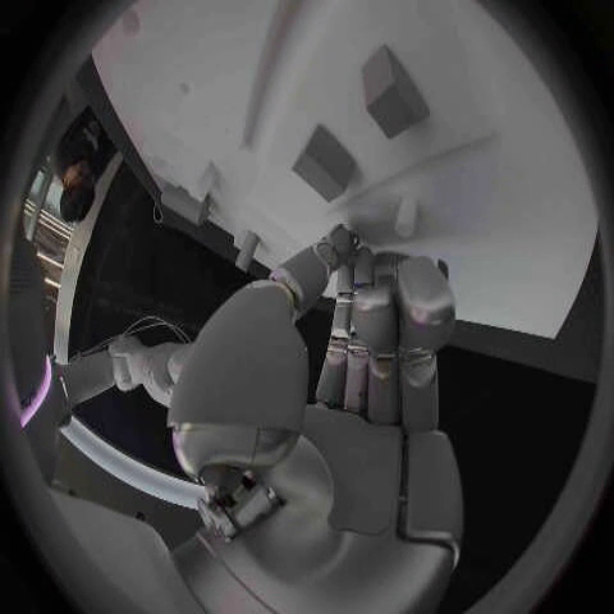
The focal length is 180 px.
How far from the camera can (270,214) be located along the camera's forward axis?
16.0 centimetres

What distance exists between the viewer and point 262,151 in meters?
0.089

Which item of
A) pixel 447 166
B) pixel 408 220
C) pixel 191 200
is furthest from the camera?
pixel 191 200

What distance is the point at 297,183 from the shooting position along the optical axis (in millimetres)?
104

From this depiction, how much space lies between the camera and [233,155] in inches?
3.99

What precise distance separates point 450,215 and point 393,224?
0.036 m

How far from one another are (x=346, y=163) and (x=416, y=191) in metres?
0.036

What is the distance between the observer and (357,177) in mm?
75

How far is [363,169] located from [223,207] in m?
0.194

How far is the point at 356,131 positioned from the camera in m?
0.054

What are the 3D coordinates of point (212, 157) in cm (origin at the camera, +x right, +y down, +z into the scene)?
(-7.9, -9.7, 11.1)

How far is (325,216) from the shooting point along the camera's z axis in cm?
12.5

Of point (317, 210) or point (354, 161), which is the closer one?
point (354, 161)

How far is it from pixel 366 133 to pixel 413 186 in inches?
1.23

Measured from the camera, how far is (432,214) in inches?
2.89

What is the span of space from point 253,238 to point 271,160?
10.7cm

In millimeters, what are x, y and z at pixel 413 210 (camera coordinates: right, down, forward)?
(50, -37, 72)

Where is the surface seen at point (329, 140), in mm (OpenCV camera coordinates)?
(7, -54, 59)

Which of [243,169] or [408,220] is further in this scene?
[243,169]

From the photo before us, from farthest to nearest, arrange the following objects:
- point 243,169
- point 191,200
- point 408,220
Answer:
1. point 191,200
2. point 243,169
3. point 408,220

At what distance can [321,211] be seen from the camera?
0.398 feet

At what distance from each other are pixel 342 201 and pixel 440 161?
0.195 ft

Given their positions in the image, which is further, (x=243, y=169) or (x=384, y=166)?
(x=243, y=169)
